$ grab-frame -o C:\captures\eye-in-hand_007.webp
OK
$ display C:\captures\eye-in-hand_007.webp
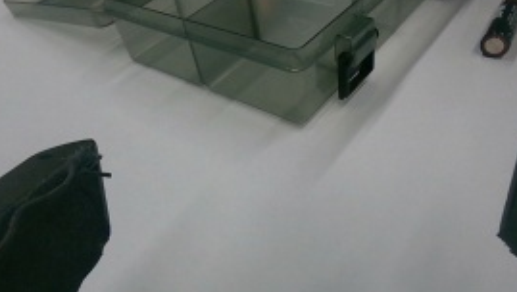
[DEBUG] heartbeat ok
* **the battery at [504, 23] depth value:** 211 millimetres
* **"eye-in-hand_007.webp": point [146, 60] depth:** 246 millimetres
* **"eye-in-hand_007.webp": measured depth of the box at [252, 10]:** 230 millimetres
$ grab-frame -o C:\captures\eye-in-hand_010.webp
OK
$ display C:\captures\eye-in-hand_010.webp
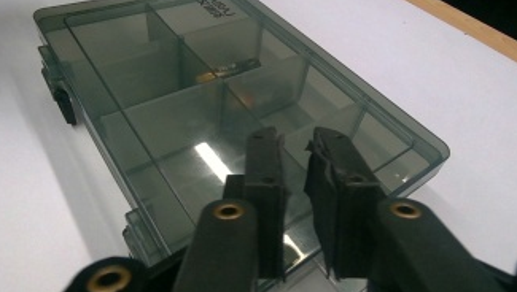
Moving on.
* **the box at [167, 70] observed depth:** 215 millimetres
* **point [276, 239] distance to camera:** 76 millimetres
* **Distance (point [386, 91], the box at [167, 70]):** 163 millimetres
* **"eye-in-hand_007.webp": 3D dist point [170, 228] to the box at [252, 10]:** 127 millimetres
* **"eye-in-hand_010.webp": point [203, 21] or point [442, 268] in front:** Point [442, 268]
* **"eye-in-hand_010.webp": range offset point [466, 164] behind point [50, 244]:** 65 millimetres
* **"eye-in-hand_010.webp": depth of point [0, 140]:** 192 millimetres
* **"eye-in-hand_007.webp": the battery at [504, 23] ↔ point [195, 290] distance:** 197 millimetres
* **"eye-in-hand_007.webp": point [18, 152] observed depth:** 211 millimetres
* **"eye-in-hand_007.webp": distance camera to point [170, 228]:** 165 millimetres
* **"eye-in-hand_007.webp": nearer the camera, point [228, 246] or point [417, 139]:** Point [228, 246]
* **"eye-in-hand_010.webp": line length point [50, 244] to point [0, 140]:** 76 millimetres
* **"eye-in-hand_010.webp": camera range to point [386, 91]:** 264 millimetres
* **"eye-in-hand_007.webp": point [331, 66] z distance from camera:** 188 millimetres
